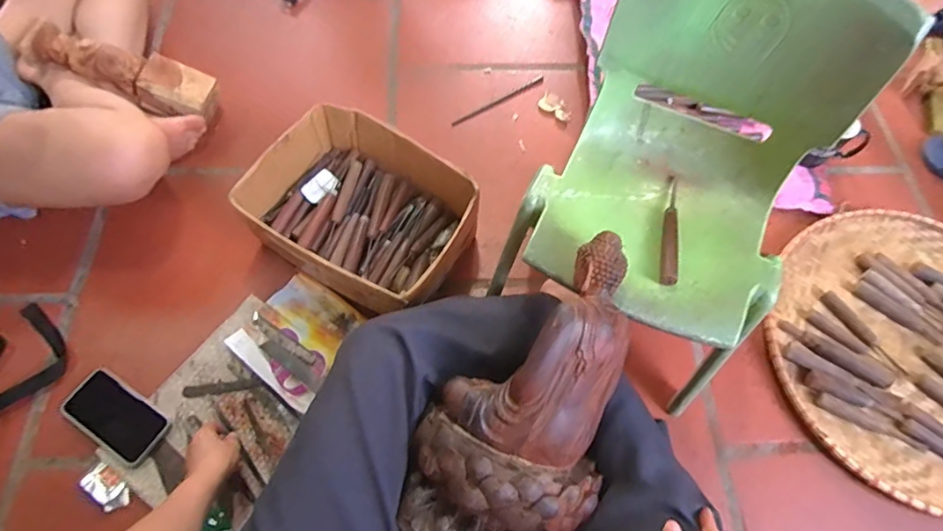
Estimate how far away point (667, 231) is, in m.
0.624
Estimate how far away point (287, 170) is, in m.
0.756
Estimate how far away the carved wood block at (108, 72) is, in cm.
92.6
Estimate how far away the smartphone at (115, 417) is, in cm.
73.5
